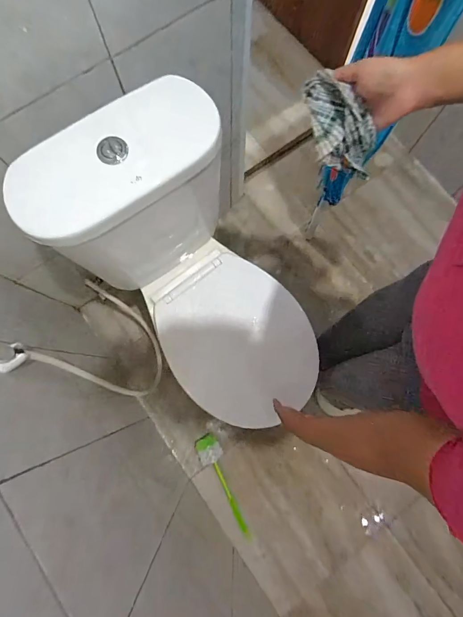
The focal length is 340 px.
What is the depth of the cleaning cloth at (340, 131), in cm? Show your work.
Edges: (332, 71), (355, 173)
Real size parallel to the image plane ≈ 14.1 cm
Size in the image = sqrt((355 - 332)^2 + (173 - 71)^2) = 105 px
Distance from the camera = focal length * real size / size in the image = 340 * 14.1 / 105 = 45.7 cm
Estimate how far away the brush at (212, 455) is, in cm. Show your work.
Edges: (208, 432), (245, 536)
Real size parallel to the image plane ≈ 36.3 cm
Size in the image = sqrt((245 - 208)^2 + (536 - 432)^2) = 110 px
Distance from the camera = focal length * real size / size in the image = 340 * 36.3 / 110 = 112.2 cm
